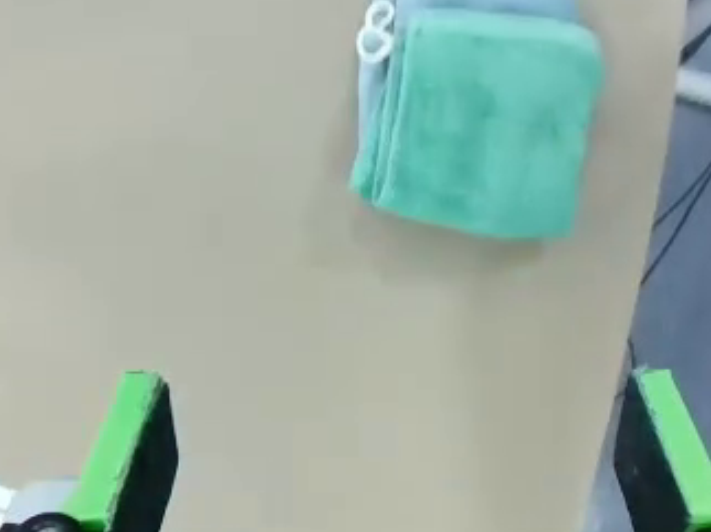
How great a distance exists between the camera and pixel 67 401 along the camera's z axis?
0.640m

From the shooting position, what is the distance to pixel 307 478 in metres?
0.641

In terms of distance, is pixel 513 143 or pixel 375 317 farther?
pixel 375 317

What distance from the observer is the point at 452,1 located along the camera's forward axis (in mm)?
653

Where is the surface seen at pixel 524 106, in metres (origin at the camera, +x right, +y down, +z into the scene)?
(0.129, -0.120, 0.590)

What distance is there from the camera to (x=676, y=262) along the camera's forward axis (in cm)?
157.3

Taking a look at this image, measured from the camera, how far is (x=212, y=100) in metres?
0.655

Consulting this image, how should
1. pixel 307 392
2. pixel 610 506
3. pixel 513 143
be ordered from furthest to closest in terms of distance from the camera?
pixel 610 506 > pixel 307 392 > pixel 513 143

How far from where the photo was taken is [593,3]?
66.8cm

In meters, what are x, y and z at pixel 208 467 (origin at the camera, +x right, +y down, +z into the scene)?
(-0.121, 0.167, 0.640)

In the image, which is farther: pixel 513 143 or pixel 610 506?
pixel 610 506

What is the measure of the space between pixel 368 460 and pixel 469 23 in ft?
1.186

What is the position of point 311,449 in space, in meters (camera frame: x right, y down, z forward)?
(-0.036, 0.151, 0.642)

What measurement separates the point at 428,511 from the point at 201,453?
0.192m

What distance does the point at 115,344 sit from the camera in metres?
0.643

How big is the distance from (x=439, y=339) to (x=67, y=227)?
0.325 metres

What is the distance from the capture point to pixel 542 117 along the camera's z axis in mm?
591

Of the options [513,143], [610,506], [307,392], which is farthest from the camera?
[610,506]

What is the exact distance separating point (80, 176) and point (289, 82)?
19.6cm

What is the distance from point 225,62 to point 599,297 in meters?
0.375

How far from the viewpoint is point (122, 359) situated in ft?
2.108

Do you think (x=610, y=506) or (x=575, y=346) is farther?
(x=610, y=506)

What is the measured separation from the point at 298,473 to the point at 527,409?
0.195 m
